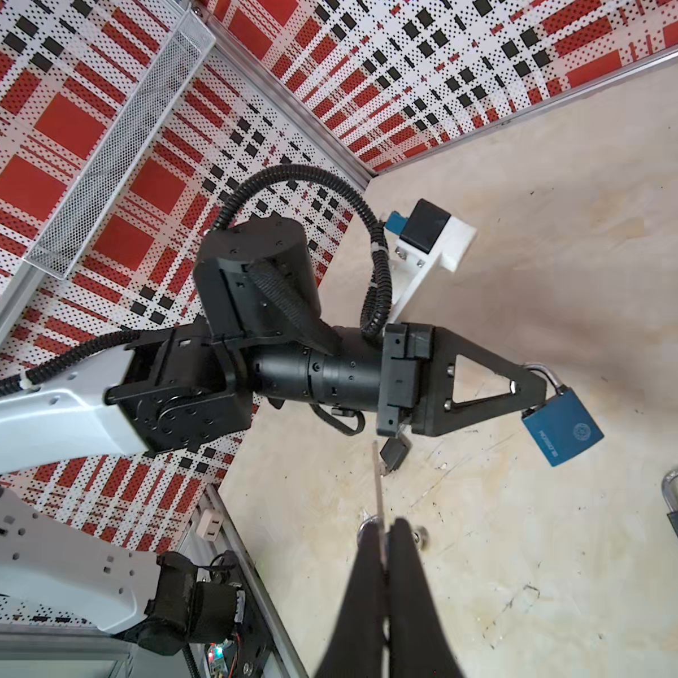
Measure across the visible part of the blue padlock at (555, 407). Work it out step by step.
Physical size ≈ 3.6 cm
Opposite edges: (526, 427), (575, 394)
Size in the image = √((575 - 526)² + (427 - 394)²) = 59 px
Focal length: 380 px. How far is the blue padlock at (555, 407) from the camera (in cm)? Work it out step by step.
Depth = focal length × physical size / size in the image = 380 × 3.6 / 59 = 23.2 cm
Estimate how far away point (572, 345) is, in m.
0.346
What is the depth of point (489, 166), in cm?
56.2
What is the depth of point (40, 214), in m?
0.608
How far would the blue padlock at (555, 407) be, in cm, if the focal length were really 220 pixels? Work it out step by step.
Depth = focal length × physical size / size in the image = 220 × 3.6 / 59 = 13.4 cm
